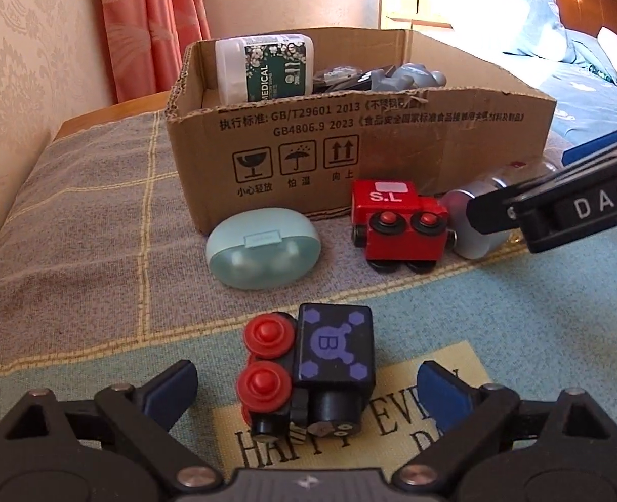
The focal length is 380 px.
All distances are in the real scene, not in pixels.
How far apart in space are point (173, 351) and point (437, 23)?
1475 millimetres

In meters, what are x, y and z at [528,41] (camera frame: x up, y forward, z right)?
(0.844, 1.138, 0.863)

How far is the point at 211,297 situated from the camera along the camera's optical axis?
187 mm

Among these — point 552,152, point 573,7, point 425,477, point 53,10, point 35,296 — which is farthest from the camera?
point 573,7

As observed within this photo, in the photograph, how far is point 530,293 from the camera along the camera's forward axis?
0.604 ft

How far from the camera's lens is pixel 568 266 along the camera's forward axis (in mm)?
199

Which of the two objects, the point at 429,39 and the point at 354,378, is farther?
the point at 429,39

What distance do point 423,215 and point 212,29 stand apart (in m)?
1.34

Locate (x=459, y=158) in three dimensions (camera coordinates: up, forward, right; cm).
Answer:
(5.9, 22.1, 9.5)

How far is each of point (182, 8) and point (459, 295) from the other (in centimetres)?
99.3

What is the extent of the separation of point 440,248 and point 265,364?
0.11 meters

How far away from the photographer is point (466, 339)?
0.17m

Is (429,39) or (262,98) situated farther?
(429,39)

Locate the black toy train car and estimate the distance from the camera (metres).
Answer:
[309,372], 0.121 metres

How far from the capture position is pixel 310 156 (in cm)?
19.8

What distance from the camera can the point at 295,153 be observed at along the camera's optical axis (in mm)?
195

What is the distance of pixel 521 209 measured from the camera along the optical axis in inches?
4.67

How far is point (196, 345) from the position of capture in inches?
6.53
